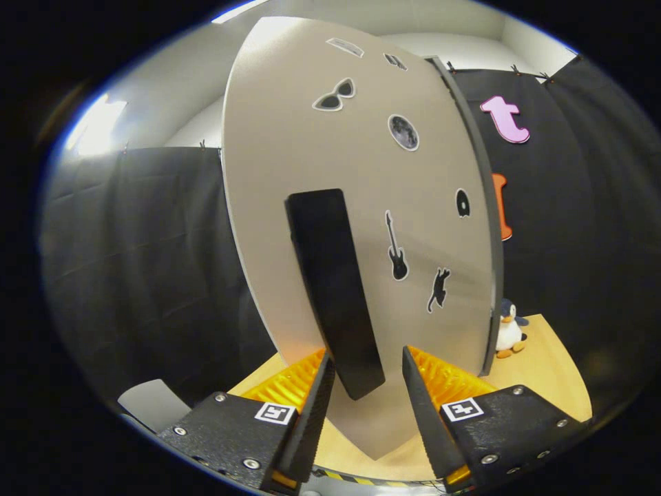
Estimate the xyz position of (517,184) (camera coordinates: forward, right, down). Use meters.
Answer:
(0.604, 0.690, -0.291)

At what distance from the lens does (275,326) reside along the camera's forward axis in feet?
0.395

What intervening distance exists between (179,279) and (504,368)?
1320 mm

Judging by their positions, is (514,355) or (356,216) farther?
(514,355)

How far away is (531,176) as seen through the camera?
56.1 centimetres

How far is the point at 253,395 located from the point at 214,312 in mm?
1109

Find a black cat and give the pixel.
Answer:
[438,288]

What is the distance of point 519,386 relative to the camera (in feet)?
0.166

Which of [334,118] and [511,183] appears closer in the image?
[334,118]

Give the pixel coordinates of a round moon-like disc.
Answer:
(403, 132)

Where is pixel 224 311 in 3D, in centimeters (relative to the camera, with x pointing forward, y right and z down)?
(103.5, -55.7, 35.8)

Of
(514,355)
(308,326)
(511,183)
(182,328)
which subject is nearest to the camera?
(308,326)

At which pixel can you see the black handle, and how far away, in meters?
(330,276), 0.140 meters

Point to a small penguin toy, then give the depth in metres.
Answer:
(508, 331), 0.453 metres

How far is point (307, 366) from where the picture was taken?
115 mm

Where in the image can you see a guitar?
[394, 251]

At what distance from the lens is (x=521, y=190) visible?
59.9 centimetres

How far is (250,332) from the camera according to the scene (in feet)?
3.655

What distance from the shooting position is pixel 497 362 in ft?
1.438

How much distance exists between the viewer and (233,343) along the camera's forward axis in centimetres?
103.0

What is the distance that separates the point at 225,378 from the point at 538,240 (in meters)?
1.680

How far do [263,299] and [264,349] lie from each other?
4.164 ft

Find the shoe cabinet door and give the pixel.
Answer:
[303, 158]
